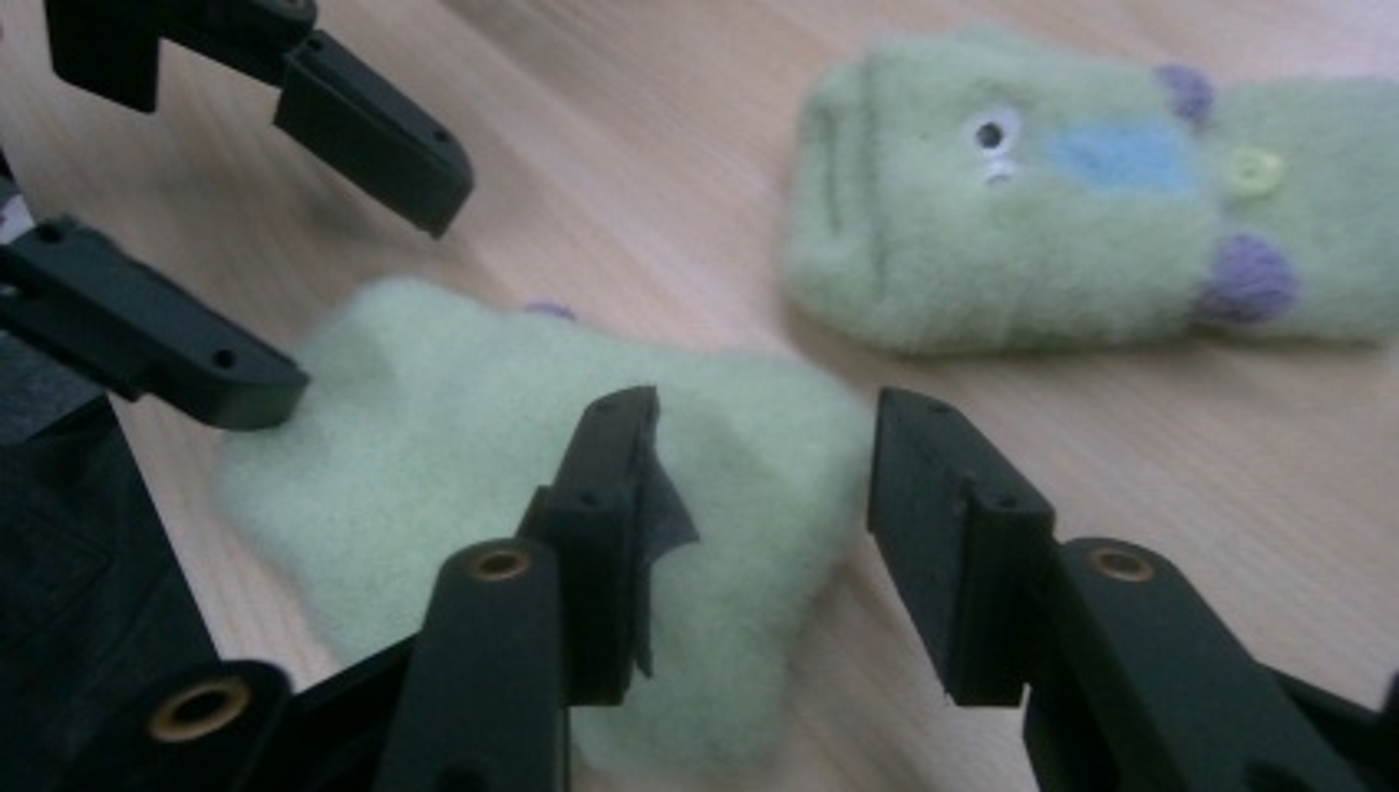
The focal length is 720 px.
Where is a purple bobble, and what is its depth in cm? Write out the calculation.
Pixel: (1252, 292)
Endpoints: (1212, 273), (1293, 300)
Size in pixels = √((1293 − 1212)² + (300 − 273)²) = 85 px
Physical size ≈ 1.3 cm
Distance = focal length × physical size ÷ size in pixels = 720 × 1.3 ÷ 85 = 11.0 cm
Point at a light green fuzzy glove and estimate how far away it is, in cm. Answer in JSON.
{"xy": [1057, 199], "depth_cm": 12.3}
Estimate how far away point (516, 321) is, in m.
0.134
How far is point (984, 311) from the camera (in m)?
0.121
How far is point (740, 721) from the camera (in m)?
0.103
